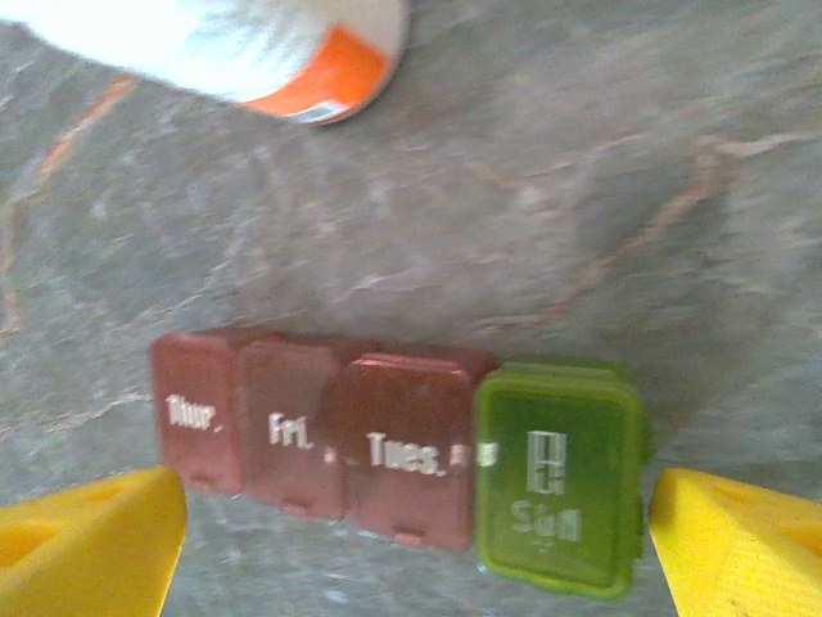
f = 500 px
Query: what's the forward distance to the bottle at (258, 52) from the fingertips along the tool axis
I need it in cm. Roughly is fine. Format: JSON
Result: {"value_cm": 2}
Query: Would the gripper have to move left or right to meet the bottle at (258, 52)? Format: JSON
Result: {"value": "left"}
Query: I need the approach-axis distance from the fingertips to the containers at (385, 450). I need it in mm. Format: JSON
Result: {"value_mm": 11}
